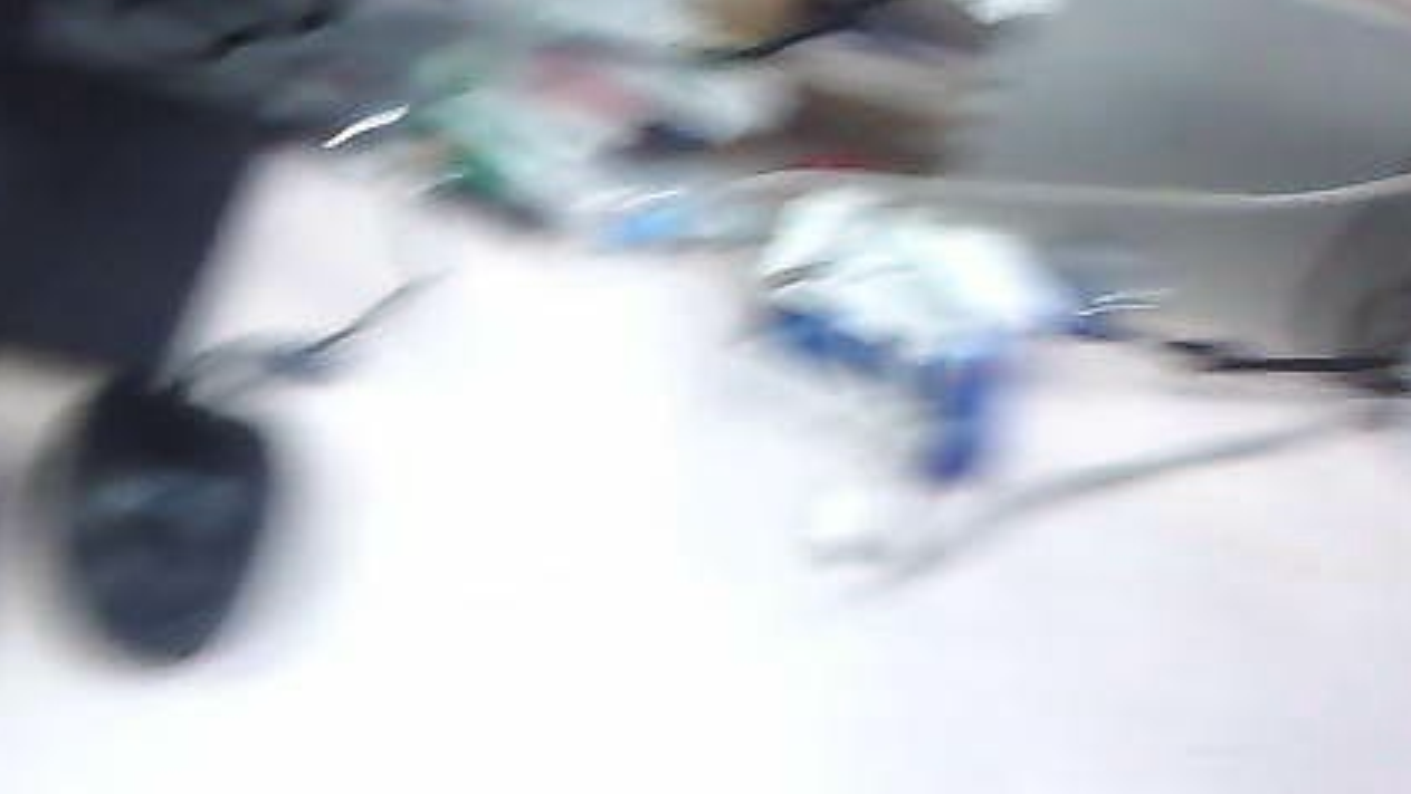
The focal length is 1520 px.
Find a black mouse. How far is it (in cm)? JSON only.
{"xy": [169, 477], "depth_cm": 38.4}
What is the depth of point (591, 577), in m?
0.454
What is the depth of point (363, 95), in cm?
65.0
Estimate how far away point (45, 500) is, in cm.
38.2
